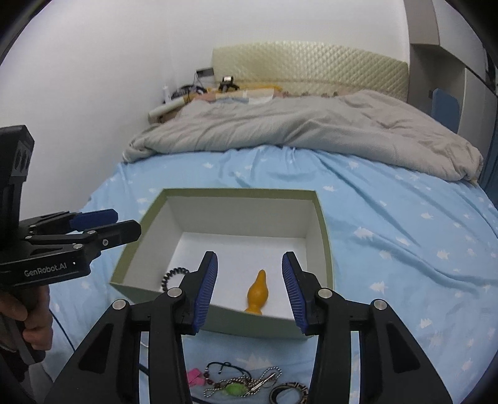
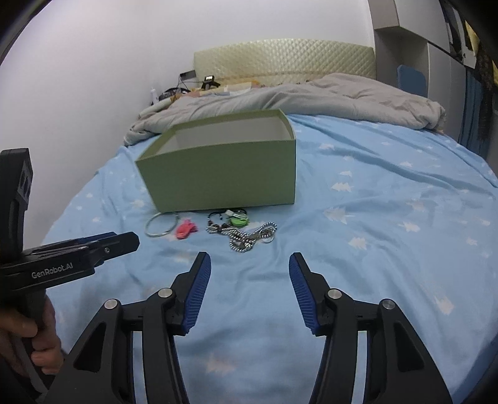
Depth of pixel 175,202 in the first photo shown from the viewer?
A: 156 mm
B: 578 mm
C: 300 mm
C
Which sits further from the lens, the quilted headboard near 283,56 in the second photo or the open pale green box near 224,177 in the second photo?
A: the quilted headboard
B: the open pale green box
A
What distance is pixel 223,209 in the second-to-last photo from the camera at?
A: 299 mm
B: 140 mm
A
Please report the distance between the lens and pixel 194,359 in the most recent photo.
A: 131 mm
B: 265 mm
A
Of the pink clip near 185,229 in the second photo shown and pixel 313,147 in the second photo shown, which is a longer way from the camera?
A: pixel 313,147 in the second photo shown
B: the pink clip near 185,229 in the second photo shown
A
